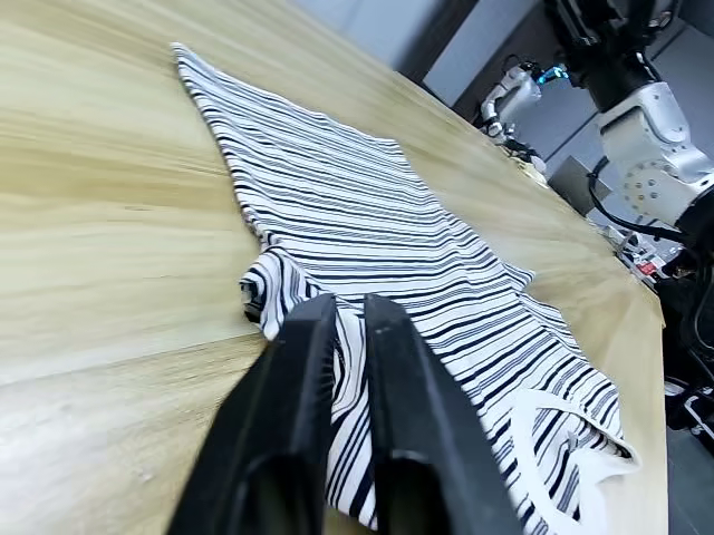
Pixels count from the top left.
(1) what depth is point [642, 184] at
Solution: Looks like 33.5 cm.
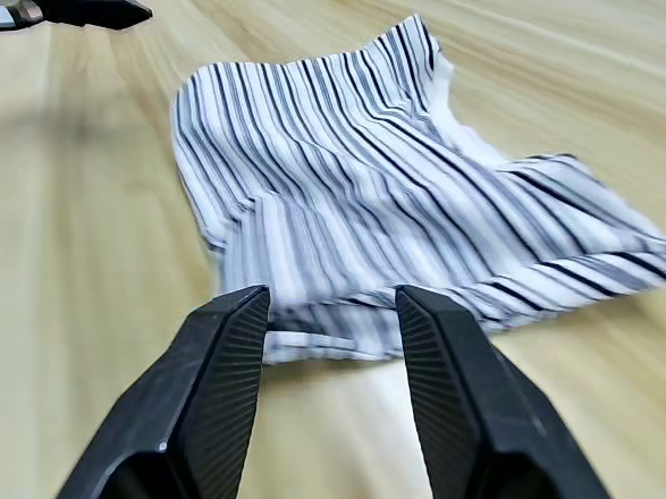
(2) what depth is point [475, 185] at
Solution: Looks like 19.1 cm.
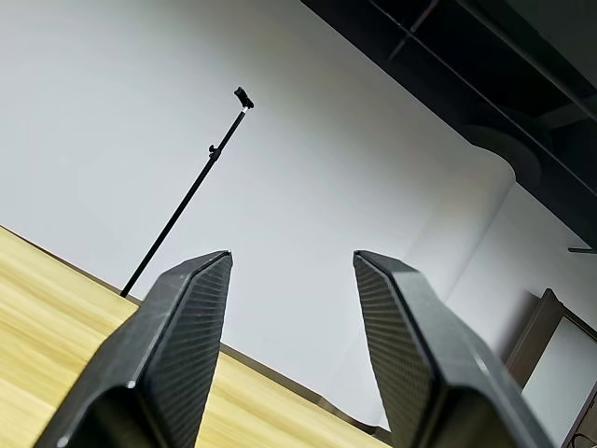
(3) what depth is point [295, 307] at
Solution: Looks like 170.7 cm.
